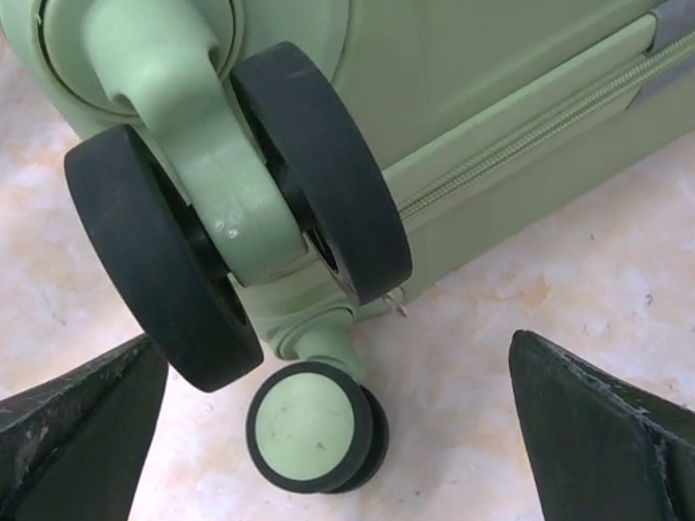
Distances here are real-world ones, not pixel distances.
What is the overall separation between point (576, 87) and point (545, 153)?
0.163 feet

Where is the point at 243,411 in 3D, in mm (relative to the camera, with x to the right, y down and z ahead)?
(-55, 79, 303)

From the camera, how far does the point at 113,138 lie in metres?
0.103

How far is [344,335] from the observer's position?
29.2 centimetres

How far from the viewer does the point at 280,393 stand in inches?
9.95

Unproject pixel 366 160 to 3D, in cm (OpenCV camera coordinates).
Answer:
(0.3, -1.8, 10.2)

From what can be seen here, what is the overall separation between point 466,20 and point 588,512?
0.135 meters

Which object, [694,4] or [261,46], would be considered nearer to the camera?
[261,46]

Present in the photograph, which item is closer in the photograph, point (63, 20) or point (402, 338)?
point (63, 20)

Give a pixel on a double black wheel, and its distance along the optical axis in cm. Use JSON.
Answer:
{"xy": [233, 227], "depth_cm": 10.4}

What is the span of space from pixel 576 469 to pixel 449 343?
197mm

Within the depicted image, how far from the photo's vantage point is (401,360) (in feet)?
0.993

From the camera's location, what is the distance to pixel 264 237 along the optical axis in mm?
106

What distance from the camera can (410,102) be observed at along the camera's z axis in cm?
18.4

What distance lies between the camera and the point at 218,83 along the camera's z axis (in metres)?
0.109

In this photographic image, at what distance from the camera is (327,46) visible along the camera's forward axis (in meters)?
0.149

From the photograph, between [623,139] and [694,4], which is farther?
[623,139]

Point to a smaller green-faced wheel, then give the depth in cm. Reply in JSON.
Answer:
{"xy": [311, 426], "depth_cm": 24.4}

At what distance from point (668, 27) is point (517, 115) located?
0.213 ft
